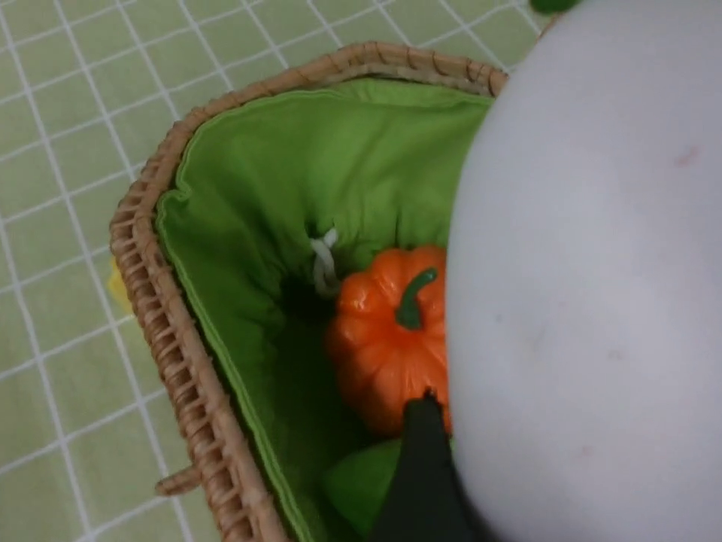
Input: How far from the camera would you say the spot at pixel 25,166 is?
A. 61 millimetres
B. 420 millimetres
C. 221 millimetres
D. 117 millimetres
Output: B
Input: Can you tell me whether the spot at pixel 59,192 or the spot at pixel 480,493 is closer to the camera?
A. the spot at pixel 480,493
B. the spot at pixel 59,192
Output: A
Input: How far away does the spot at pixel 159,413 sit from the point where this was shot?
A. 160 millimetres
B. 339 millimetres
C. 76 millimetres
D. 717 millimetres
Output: B
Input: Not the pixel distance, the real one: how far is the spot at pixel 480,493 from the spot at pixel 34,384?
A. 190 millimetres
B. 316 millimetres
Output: B
